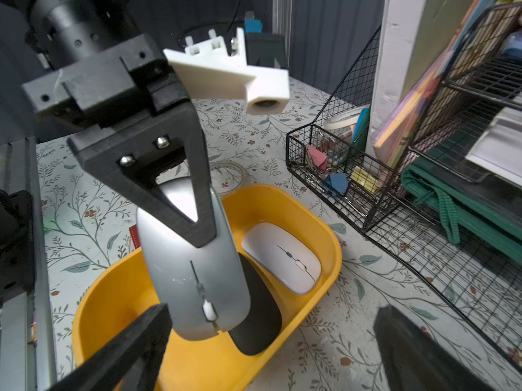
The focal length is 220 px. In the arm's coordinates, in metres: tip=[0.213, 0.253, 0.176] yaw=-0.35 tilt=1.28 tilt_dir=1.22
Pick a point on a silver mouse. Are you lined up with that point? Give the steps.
Silver mouse: pixel (198, 280)
Spot straight below the gripper: (274, 384)
Offset right in the picture ≈ -0.048 m
Offset up in the picture ≈ 0.029 m
Picture right, in the arm's axes = (cos(yaw), sin(yaw)) = (cos(-0.35), sin(-0.35)) = (0.939, -0.343)
Picture up, in the arm's axes = (-sin(yaw), cos(yaw)) = (0.343, 0.939)
Move = offset right · picture right + offset up · picture up = -0.048 · (0.939, -0.343) + 0.029 · (0.343, 0.939) = (-0.035, 0.044) m
Goal = tip + move = (0.213, 0.253) + (-0.035, 0.044) = (0.178, 0.297) m
Distance to move = √((-0.035)² + 0.044²) = 0.056 m
Lined up (within 0.02 m)? 0.056 ≥ 0.02, so no
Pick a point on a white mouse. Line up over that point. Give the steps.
White mouse: pixel (268, 243)
Spot straight below the gripper: (274, 384)
Offset right in the picture ≈ -0.009 m
Offset up in the picture ≈ 0.129 m
Picture right, in the arm's axes = (cos(yaw), sin(yaw)) = (cos(-0.35), sin(-0.35)) = (0.939, -0.343)
Picture up, in the arm's axes = (-sin(yaw), cos(yaw)) = (0.343, 0.939)
Move = offset right · picture right + offset up · picture up = -0.009 · (0.939, -0.343) + 0.129 · (0.343, 0.939) = (0.036, 0.124) m
Goal = tip + move = (0.213, 0.253) + (0.036, 0.124) = (0.249, 0.377) m
Distance to move = √(0.036² + 0.124²) = 0.129 m
Lined up already (within 0.02 m)? 0.129 ≥ 0.02, so no
